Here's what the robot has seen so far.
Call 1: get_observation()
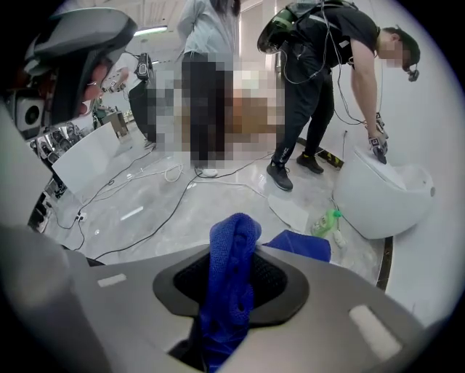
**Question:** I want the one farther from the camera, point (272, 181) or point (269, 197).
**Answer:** point (272, 181)

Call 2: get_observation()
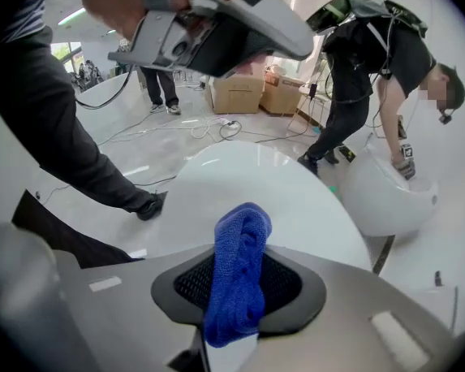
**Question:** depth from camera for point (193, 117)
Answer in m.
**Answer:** 1.320 metres

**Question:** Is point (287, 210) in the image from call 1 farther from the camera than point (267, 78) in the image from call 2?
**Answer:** no

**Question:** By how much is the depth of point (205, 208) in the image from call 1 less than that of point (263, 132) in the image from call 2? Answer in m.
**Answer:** 0.547 metres

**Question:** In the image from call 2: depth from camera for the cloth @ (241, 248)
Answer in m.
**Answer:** 0.088 metres

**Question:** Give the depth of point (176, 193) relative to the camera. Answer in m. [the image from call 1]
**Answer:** 0.772 metres

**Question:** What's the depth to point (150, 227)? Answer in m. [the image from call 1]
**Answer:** 0.577 metres

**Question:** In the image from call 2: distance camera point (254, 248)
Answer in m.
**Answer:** 0.087 metres

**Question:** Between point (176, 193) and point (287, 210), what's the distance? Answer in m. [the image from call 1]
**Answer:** 0.802 metres

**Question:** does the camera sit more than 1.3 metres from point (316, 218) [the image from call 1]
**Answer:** no

